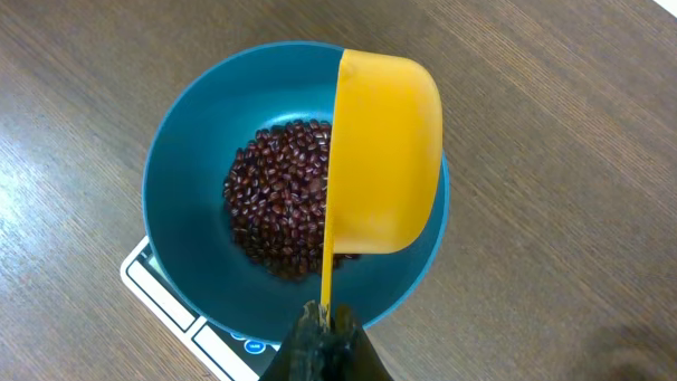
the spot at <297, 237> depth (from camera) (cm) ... 25.3
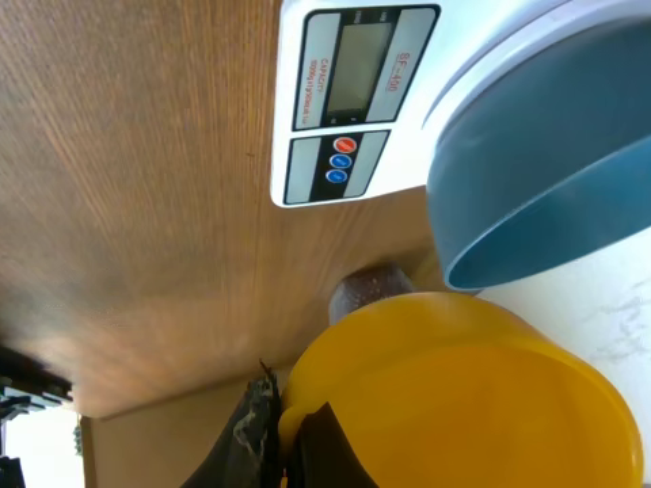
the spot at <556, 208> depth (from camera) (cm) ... 30.4
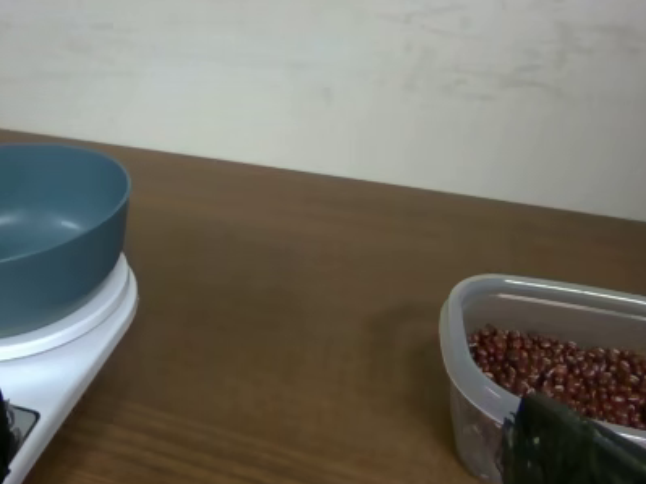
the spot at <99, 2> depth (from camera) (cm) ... 56.5
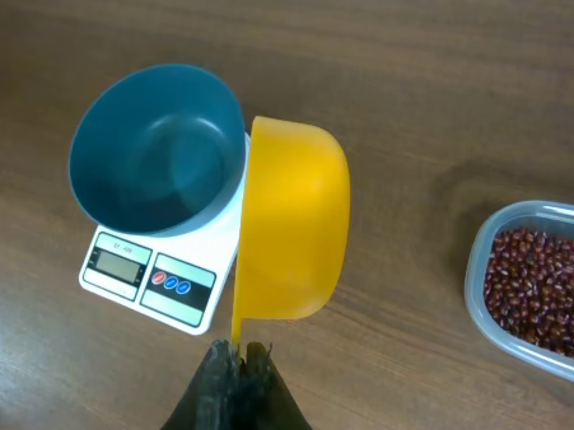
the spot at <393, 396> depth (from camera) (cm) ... 36.8
